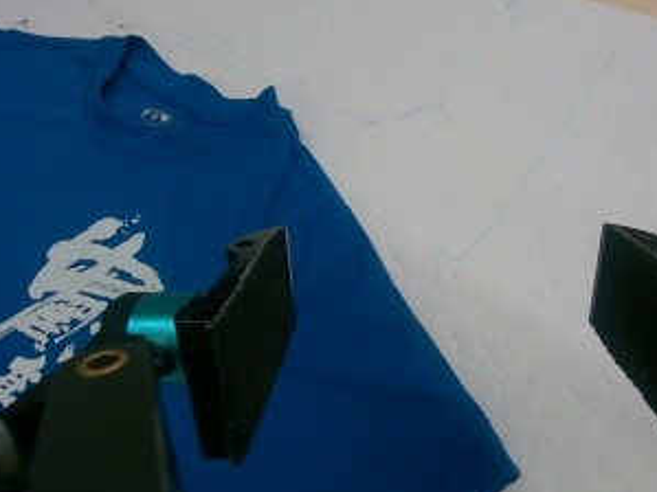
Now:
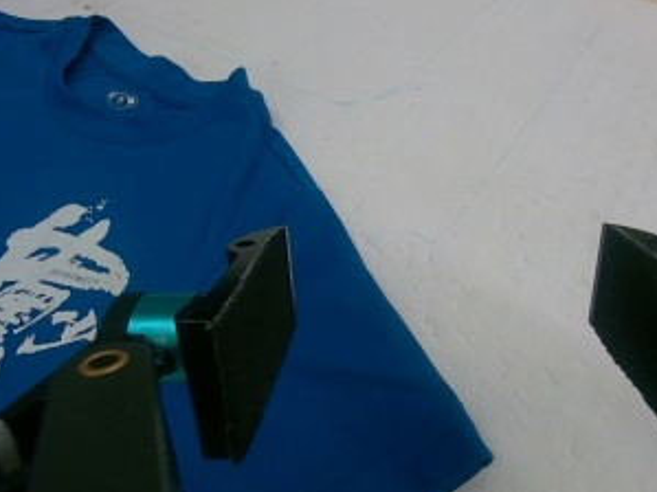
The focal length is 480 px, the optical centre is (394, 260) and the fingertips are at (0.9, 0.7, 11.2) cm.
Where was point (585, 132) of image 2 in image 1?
[607, 152]
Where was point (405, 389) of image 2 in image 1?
[431, 405]
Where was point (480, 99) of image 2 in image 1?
[502, 118]
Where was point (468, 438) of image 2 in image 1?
[495, 454]
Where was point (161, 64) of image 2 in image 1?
[193, 82]
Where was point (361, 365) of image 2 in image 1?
[388, 380]
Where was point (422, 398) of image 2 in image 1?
[450, 414]
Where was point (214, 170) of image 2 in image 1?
[244, 186]
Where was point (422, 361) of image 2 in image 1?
[449, 377]
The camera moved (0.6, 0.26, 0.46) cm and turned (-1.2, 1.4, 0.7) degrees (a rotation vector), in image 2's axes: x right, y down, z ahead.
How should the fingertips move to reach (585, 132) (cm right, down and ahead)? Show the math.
Match in image 1: (607, 152)
Lens distortion: small
With the camera's turn undone = (607, 152) rotated by (1.2, -1.4, -0.7) degrees = (593, 140)
Disparity in x = 593 - 585 = 8 px, too small to triangulate
Estimated depth: about 23.7 cm
Right of the camera = (x - centre x) * depth / focal length = (585 - 394) * 23.7 / 480 = 9.4 cm
Down from the camera = (y - centre y) * depth / focal length = (132 - 260) * 23.7 / 480 = -6.3 cm
Offset = (right, down, depth) - fingertips = (9.4, -6.3, 23.7) - (0.9, 0.7, 11.2) = (8.5, -7.0, 12.5) cm
Between the fingers? no
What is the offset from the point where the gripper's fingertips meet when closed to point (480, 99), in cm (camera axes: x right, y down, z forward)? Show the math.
Match in image 1: (502, 118)
Lens distortion: small
With the camera's turn undone = (502, 118) rotated by (1.2, -1.4, -0.7) degrees = (489, 107)
Disparity in x = 489 - 480 = 9 px, too small to triangulate
Estimated depth: about 25.4 cm
Right of the camera = (x - centre x) * depth / focal length = (480 - 394) * 25.4 / 480 = 4.6 cm
Down from the camera = (y - centre y) * depth / focal length = (99 - 260) * 25.4 / 480 = -8.5 cm
Offset = (right, down, depth) - fingertips = (4.6, -8.5, 25.4) - (0.9, 0.7, 11.2) = (3.7, -9.2, 14.2) cm
Between the fingers? no
